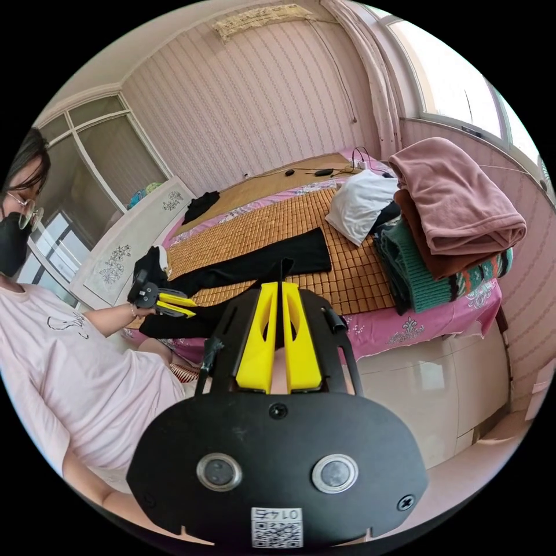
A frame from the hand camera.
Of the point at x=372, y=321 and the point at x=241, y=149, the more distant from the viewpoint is the point at x=241, y=149.
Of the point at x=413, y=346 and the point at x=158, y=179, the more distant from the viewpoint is the point at x=158, y=179.
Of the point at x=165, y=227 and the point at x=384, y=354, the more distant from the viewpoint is the point at x=165, y=227.
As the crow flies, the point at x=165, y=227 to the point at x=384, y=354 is 222 cm.
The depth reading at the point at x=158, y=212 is 142 cm.
